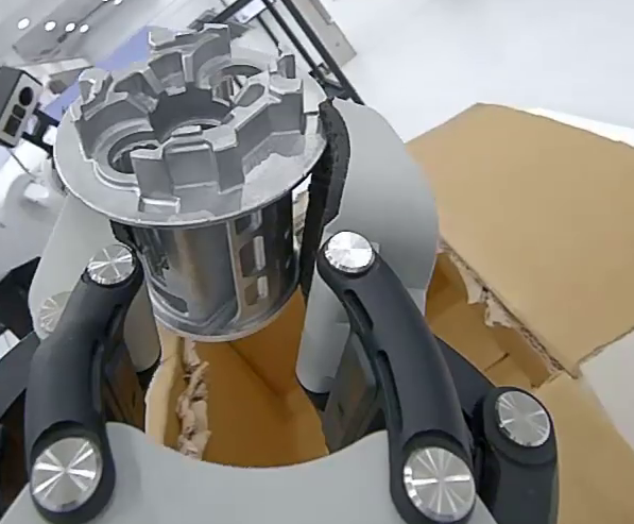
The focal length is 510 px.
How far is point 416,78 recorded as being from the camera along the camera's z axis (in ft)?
10.40

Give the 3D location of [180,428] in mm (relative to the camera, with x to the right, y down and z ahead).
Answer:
(-106, 121, 396)

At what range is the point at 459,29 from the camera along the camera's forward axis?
333.8 centimetres

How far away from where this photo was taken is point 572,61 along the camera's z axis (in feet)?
7.06

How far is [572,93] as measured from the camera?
198.5 cm

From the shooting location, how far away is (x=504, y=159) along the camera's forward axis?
37.2 cm

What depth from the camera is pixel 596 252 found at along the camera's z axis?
265 mm

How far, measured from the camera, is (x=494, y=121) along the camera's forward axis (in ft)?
1.39

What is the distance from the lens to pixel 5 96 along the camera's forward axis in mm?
405

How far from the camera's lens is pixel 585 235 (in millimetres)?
277
